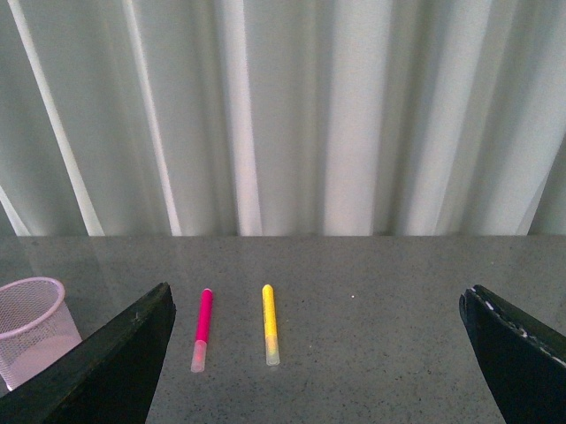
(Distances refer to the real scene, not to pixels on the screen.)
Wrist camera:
Could you work out the distance between pixel [496, 283] and pixel [256, 22]? -> Straight-line distance, pixel [496, 283] to pixel [256, 22]: 525 mm.
Next: pixel [275, 200] or pixel [496, 283], which is closer to the camera? -> In the comparison between pixel [275, 200] and pixel [496, 283], the closer to the camera is pixel [496, 283].
Pixel [478, 88] to pixel [541, 118], how far? -> The direct distance between pixel [478, 88] and pixel [541, 118] works out to 113 mm.
More than 200 mm between the camera and pixel [256, 22]? Yes or no? -> yes
